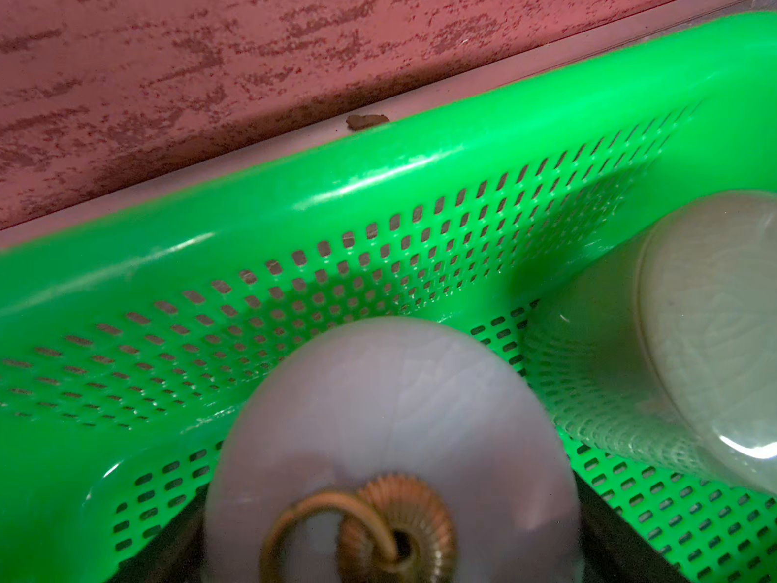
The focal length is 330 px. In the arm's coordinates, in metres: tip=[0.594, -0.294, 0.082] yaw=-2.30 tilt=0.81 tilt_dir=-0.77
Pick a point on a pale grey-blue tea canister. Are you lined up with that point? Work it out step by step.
Pale grey-blue tea canister: pixel (384, 401)
Going straight down, the gripper lands at: (393, 472)
Offset right in the picture ≈ -0.003 m
Offset up in the picture ≈ 0.017 m
Picture right, in the arm's axes = (cos(yaw), sin(yaw)) = (cos(-2.30), sin(-2.30)) = (-0.666, -0.746)
Picture up, in the arm's axes = (-sin(yaw), cos(yaw)) = (0.746, -0.666)
Move = offset right × picture right + offset up × picture up = -0.003 × (-0.666, -0.746) + 0.017 × (0.746, -0.666) = (0.015, -0.009) m
Goal = tip + move = (0.594, -0.294) + (0.015, -0.009) = (0.609, -0.303) m
Length of the move = √(0.015² + (-0.009)²) = 0.017 m
Lined up (within 0.02 m)? 0.017 < 0.02, so yes
